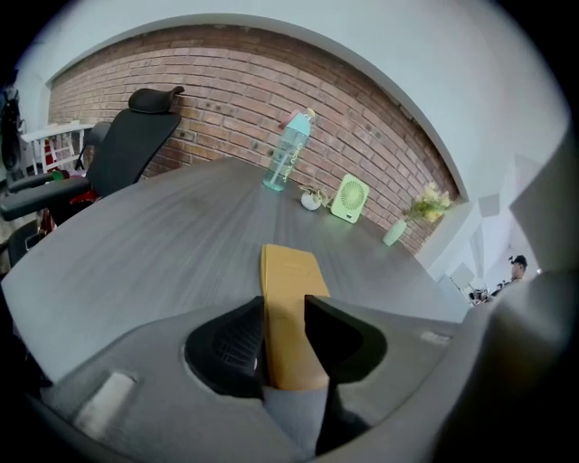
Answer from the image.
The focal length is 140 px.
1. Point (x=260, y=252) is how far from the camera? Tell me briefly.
Maybe 185 mm.
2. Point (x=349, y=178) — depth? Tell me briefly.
Approximately 475 mm.
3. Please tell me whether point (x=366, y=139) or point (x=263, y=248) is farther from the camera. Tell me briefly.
That's point (x=366, y=139).
